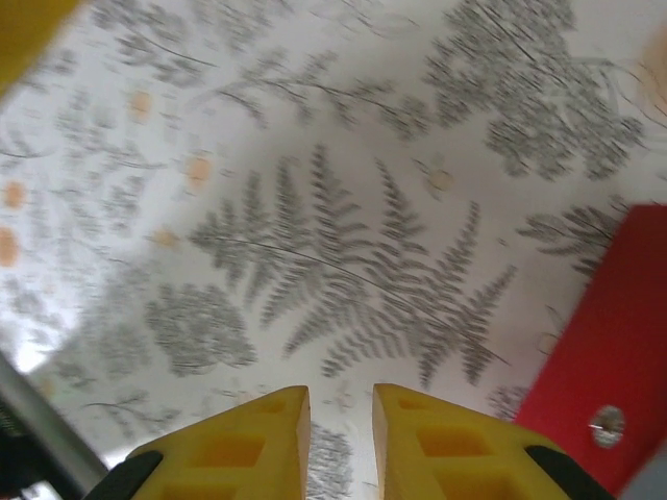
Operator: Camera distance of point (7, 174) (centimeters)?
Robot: 28.5 cm
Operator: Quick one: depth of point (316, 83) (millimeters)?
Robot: 184 mm
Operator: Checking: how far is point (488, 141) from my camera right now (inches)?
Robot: 6.1 in
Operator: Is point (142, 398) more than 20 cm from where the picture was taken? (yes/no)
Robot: yes
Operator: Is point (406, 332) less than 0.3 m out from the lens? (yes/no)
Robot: yes
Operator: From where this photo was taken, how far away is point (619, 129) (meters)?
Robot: 0.138 m
